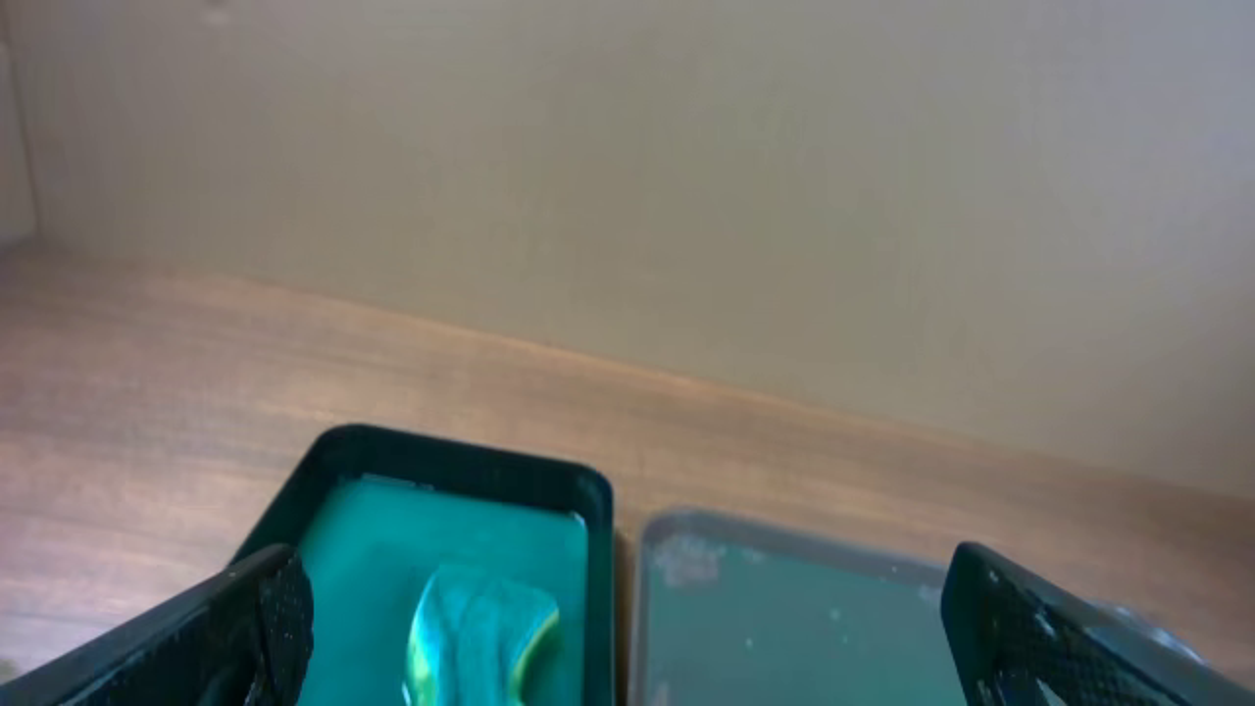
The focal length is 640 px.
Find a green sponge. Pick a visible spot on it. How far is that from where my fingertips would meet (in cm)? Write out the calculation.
Where the fingertips would meet: pixel (622, 580), depth ≈ 9.5 cm
Green sponge: pixel (485, 616), depth ≈ 31.6 cm
Ahead = object depth - fingertip depth = 31.6 - 9.5 = 22.1 cm
Right of the fingertips ≈ -7.1 cm
Down from the fingertips ≈ 9.7 cm
Total distance = √(ahead² + right² + down²) = √(22.1² + (-7.1)² + 9.7²) = 25.2 cm
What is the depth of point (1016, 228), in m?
0.580
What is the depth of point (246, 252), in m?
0.601
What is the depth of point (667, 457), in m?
0.533
